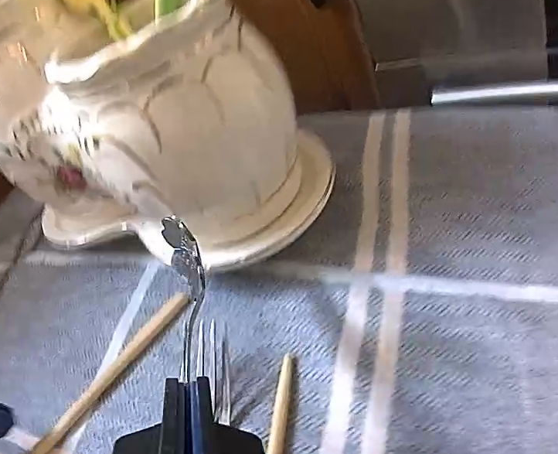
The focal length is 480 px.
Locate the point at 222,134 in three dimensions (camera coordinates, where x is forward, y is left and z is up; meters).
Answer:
(0.166, 0.019, 0.033)

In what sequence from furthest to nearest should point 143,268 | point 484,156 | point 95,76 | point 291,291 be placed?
1. point 143,268
2. point 484,156
3. point 291,291
4. point 95,76

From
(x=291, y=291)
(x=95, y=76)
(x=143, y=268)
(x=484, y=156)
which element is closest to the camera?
(x=95, y=76)

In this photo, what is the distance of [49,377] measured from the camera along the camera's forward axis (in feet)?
0.679

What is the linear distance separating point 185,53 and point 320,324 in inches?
4.42

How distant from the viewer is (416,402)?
0.496 ft

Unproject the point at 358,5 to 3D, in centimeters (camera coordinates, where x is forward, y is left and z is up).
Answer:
(44.0, -8.8, 22.1)

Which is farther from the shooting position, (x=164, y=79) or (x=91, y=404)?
(x=91, y=404)

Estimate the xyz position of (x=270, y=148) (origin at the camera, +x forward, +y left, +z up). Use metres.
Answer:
(0.184, 0.003, 0.031)

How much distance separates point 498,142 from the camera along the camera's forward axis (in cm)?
22.9

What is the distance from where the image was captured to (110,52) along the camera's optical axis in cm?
14.4

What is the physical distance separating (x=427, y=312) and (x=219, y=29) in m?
0.129

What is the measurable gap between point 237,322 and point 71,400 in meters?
0.086

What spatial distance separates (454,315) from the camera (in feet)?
0.559

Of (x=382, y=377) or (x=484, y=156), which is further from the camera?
(x=484, y=156)

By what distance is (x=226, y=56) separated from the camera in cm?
16.1

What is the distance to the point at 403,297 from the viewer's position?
184 millimetres

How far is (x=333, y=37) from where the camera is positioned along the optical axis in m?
0.466

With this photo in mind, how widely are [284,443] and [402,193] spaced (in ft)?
0.417

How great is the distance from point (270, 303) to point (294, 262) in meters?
0.023

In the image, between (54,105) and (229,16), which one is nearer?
(229,16)

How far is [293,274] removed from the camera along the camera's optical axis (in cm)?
21.1

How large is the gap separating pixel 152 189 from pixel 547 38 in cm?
46.1
